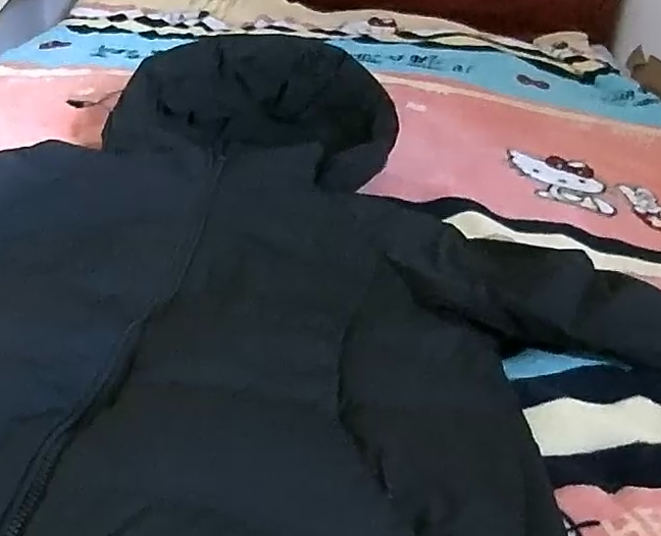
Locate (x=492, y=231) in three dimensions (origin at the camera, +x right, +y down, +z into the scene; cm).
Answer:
(17.2, -4.3, 66.3)

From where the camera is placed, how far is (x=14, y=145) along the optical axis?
2.424 ft

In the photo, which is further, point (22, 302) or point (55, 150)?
point (55, 150)

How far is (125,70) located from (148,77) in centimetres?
51.1

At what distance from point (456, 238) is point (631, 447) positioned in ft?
0.805

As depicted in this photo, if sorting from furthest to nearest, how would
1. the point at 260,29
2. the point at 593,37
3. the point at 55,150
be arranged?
the point at 593,37 > the point at 260,29 > the point at 55,150

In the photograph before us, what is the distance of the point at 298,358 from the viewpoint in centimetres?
37.8

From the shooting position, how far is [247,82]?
0.724 metres

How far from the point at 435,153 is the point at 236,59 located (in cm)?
30.3

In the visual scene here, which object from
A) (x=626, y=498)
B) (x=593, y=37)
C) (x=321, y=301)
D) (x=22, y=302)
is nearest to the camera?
(x=626, y=498)

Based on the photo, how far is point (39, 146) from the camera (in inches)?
23.17

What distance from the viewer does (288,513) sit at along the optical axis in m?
0.243

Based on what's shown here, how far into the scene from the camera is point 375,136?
691 mm

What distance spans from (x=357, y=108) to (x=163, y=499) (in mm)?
568

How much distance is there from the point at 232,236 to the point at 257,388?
0.759 ft

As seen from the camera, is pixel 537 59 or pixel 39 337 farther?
pixel 537 59

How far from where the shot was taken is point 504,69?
133.8 cm

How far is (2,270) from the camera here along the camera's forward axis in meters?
0.444

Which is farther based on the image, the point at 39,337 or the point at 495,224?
the point at 495,224

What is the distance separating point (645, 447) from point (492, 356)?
124mm

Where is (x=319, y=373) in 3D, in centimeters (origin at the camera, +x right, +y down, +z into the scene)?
(-0.6, 6.2, 36.6)

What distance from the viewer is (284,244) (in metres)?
0.533

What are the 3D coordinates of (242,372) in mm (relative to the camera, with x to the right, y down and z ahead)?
(-50, 58, 349)
